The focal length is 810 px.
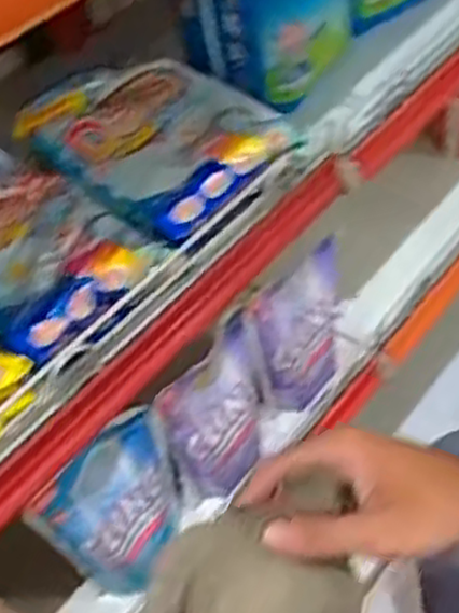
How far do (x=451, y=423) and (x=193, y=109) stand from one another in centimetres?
117.3

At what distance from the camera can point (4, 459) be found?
566mm

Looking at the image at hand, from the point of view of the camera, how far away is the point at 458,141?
3.438 feet

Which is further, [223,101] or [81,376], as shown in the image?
[223,101]

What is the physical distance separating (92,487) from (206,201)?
245 mm

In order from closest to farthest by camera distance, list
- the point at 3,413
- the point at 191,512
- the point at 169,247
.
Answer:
the point at 3,413 < the point at 169,247 < the point at 191,512

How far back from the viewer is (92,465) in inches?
25.84

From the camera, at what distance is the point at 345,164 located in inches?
28.64

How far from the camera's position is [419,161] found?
1.14 meters

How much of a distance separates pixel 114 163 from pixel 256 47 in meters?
0.17

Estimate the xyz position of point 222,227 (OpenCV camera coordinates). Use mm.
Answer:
(-4, -62, 660)

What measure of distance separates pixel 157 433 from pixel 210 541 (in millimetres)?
279

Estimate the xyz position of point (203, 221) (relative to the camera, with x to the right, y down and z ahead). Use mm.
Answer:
(-19, -66, 645)

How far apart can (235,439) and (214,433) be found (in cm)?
2.4

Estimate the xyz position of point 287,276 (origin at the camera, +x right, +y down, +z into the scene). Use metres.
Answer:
(0.052, -0.026, 0.730)

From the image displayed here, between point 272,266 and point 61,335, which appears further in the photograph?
point 272,266

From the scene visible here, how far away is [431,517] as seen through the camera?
1.338 feet

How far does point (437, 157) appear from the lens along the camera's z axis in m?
1.15

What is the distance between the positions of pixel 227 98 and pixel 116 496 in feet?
1.14

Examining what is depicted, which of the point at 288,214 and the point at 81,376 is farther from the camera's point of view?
the point at 288,214

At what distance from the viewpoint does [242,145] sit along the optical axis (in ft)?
2.19

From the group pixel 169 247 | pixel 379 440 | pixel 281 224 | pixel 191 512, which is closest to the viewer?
pixel 379 440

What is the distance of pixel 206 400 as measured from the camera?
71.6 cm
